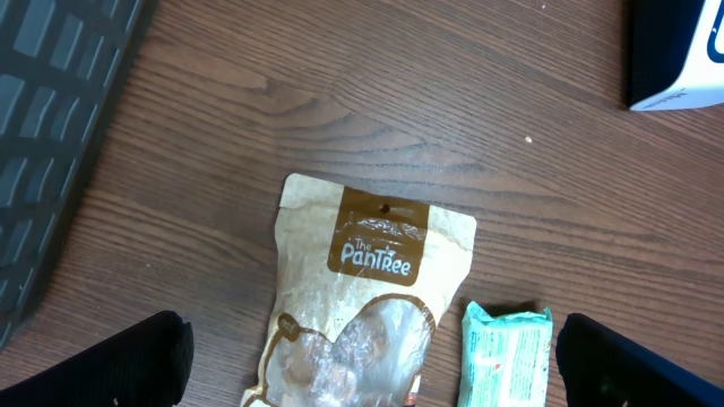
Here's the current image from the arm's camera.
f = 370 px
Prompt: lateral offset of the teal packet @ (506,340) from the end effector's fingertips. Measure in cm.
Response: About 11.3 cm to the right.

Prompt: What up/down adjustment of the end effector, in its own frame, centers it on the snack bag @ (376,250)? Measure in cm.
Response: Move the gripper 7.7 cm down.

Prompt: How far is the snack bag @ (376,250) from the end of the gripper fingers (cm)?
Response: 17.5 cm from the fingertips.

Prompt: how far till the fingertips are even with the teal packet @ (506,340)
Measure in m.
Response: 0.141 m or so.

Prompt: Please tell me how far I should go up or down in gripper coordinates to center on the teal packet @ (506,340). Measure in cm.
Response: It's 15.2 cm down.

